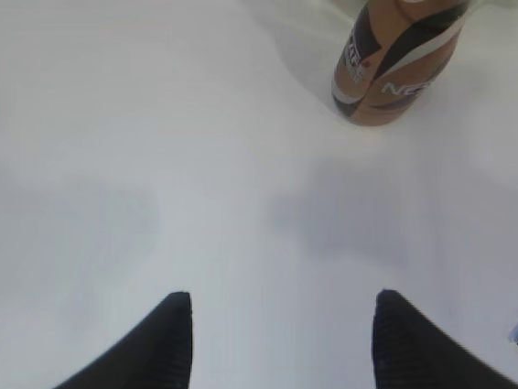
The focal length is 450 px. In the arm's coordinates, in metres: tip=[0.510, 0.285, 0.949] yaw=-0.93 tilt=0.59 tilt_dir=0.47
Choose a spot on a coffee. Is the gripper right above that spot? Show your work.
Coffee: pixel (394, 64)
Going straight down, the gripper lands at: (248, 311)
Offset right in the picture ≈ 0.072 m
Offset up in the picture ≈ 0.131 m
Picture right, in the arm's axes = (cos(yaw), sin(yaw)) = (cos(-0.93), sin(-0.93)) = (0.598, -0.802)
Picture up, in the arm's axes = (-sin(yaw), cos(yaw)) = (0.802, 0.598)
Move = offset right · picture right + offset up · picture up = 0.072 · (0.598, -0.802) + 0.131 · (0.802, 0.598) = (0.148, 0.021) m
Goal = tip + move = (0.510, 0.285) + (0.148, 0.021) = (0.658, 0.306) m
Distance to move = √(0.148² + 0.021²) = 0.149 m
Lined up (within 0.02 m)? 0.149 ≥ 0.02, so no
